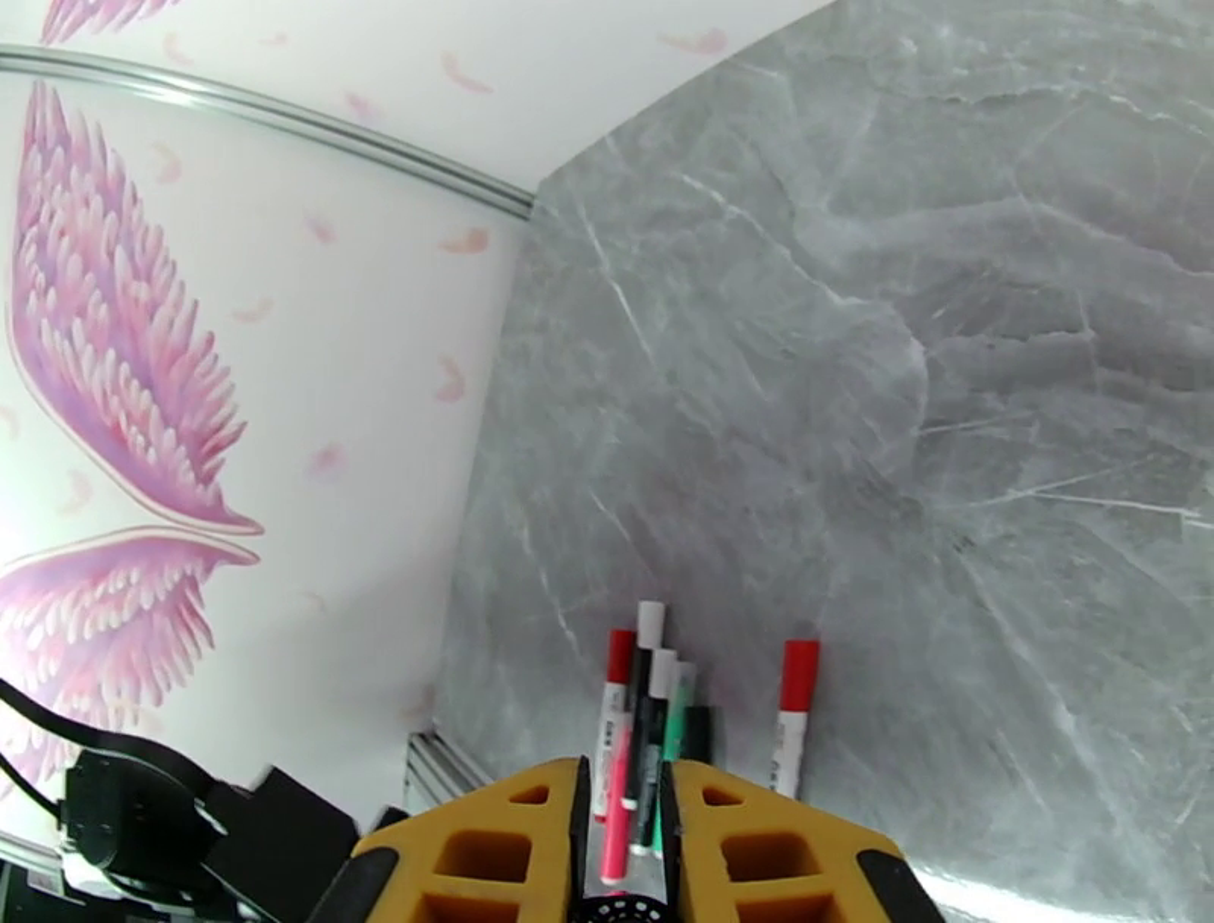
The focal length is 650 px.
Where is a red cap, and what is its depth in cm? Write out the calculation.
Location: (619, 655)
Opposite edges: (618, 684), (623, 629)
Apparent size = √((623 - 618)² + (684 - 629)²) = 55 px
Physical size ≈ 3.9 cm
Distance from the camera = focal length · physical size / apparent size = 650 · 3.9 / 55 = 46.1 cm
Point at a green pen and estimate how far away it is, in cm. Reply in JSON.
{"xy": [677, 712], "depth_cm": 37.4}
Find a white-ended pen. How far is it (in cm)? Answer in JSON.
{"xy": [651, 624], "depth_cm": 41.4}
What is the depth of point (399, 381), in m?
0.75
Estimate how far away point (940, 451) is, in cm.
28.5
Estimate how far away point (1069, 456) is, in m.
0.23
